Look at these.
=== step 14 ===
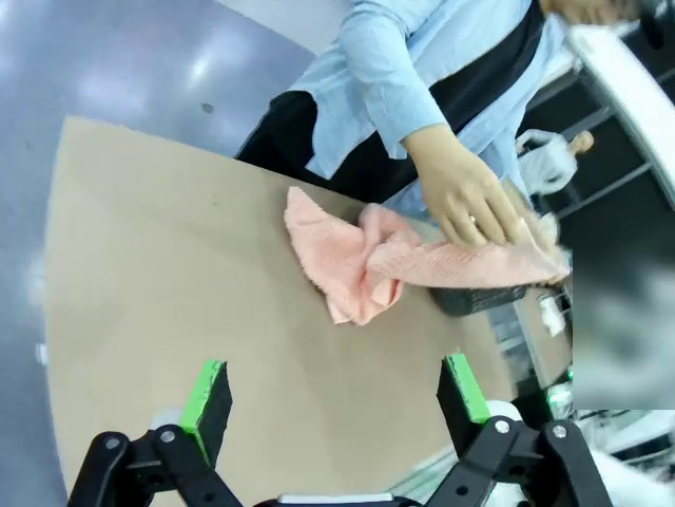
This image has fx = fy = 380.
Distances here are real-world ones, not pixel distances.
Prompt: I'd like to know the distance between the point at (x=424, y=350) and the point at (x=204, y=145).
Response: It's about 158.7 centimetres.

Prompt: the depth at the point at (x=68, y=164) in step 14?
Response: The point at (x=68, y=164) in step 14 sits about 40.4 centimetres away.

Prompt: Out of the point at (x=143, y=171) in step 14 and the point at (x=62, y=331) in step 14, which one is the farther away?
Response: It would be the point at (x=143, y=171) in step 14.

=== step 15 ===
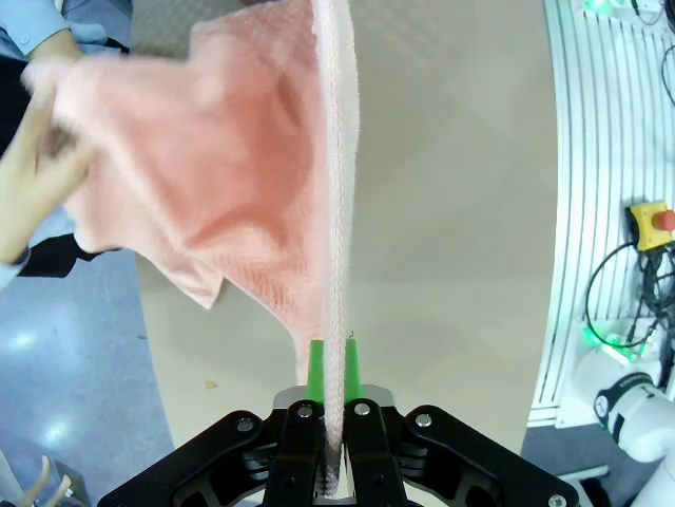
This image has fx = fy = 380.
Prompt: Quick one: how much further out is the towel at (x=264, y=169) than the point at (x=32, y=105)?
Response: The towel at (x=264, y=169) is 18.2 centimetres farther back.

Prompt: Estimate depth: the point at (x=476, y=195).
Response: Somewhere near 45.3 centimetres.

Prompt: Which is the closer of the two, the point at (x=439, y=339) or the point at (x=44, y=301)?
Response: The closer one is the point at (x=439, y=339).

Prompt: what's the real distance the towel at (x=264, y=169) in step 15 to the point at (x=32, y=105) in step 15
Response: Approximately 26.0 centimetres.

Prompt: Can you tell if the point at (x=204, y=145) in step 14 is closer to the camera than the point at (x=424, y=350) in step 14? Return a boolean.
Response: False

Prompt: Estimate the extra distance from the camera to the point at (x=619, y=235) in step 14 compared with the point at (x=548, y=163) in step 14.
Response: Roughly 98.7 centimetres farther from the camera.

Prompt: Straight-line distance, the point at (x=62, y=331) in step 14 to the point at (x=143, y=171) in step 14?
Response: Roughly 26.2 centimetres in a straight line.

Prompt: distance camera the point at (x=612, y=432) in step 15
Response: The depth is 47.6 centimetres.

